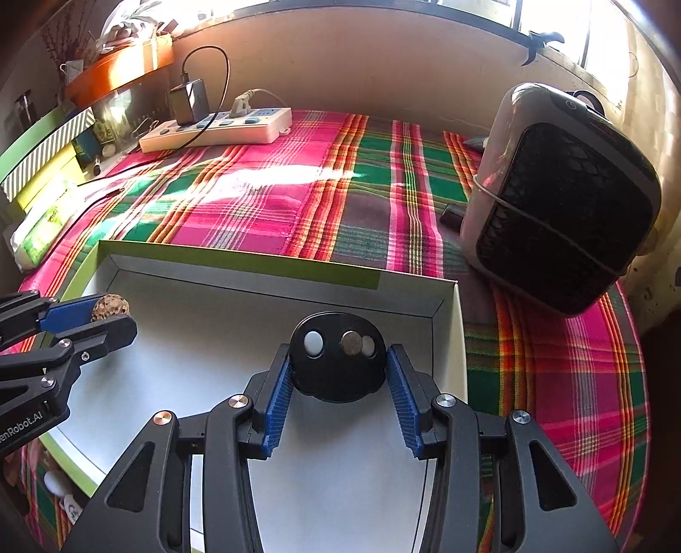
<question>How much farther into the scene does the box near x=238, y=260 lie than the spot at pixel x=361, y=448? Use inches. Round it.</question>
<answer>~1 in</answer>
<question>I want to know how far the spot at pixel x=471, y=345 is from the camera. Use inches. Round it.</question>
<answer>~5 in</answer>
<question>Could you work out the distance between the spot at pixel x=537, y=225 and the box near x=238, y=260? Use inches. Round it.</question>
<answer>~6 in</answer>
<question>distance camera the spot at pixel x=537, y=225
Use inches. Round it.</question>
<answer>~4 in</answer>
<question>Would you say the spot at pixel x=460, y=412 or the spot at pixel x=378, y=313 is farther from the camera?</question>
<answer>The spot at pixel x=378, y=313</answer>
